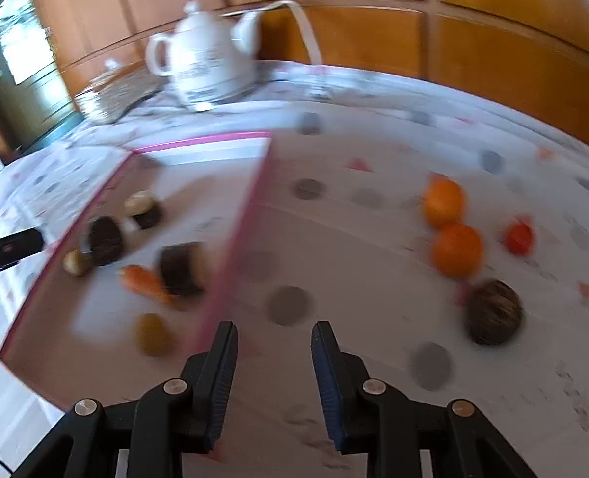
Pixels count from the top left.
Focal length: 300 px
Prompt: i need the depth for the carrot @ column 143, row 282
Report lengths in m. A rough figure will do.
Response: About 0.20 m.

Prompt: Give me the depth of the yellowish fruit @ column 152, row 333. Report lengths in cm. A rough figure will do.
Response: About 17 cm.

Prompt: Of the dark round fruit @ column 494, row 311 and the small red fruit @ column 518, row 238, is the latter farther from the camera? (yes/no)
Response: Yes.

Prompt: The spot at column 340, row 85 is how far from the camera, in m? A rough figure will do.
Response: About 0.45 m.

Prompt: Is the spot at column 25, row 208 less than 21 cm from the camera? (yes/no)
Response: No.

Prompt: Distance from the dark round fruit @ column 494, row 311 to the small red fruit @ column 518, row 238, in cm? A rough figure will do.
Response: About 9 cm.

